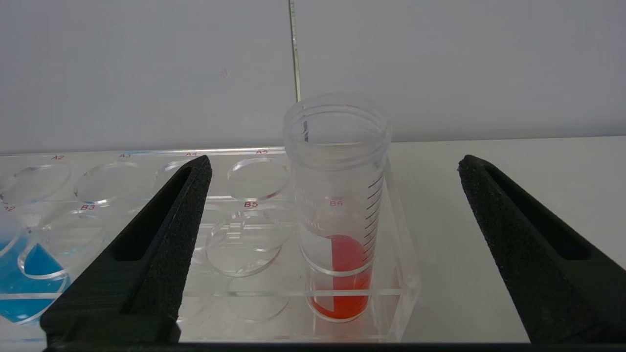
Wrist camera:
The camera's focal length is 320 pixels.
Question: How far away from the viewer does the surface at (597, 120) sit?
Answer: 0.299 m

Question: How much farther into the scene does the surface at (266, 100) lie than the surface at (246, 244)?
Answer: 0.072 m

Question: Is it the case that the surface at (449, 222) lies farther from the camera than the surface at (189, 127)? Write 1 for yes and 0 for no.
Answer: 0

